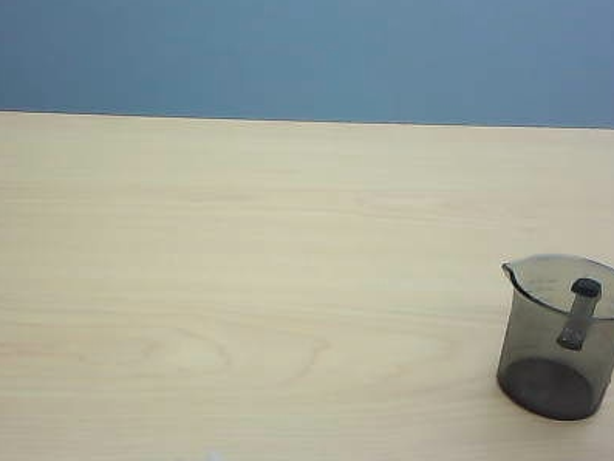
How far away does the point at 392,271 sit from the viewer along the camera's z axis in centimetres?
46.4

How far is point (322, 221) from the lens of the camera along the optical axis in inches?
20.49

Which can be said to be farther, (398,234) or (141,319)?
(398,234)

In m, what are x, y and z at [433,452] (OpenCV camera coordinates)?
(0.057, 0.100, 0.324)

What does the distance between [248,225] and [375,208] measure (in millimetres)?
103

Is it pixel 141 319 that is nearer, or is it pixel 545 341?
pixel 545 341

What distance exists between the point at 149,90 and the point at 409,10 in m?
0.265

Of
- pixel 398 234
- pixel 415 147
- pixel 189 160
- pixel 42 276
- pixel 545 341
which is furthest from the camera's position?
pixel 415 147

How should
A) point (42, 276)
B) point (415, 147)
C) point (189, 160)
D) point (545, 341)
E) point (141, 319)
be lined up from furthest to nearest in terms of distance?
point (415, 147)
point (189, 160)
point (42, 276)
point (141, 319)
point (545, 341)

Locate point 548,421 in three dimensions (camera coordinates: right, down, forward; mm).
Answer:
(115, 92, 348)

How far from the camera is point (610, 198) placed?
59.0 cm

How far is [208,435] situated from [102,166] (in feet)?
1.088

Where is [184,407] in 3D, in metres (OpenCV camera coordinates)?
(-0.059, 0.086, 0.337)

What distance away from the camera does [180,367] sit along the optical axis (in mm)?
362

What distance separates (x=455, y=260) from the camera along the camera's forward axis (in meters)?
0.483

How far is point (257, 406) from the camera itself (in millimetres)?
341

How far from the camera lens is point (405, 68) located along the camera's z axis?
0.704 meters

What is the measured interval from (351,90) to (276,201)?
8.38 inches

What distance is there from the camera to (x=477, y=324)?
41.8cm

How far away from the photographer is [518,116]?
736 mm

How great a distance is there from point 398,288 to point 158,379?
0.550 ft

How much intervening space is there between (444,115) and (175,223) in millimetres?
345

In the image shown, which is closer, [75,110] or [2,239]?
[2,239]
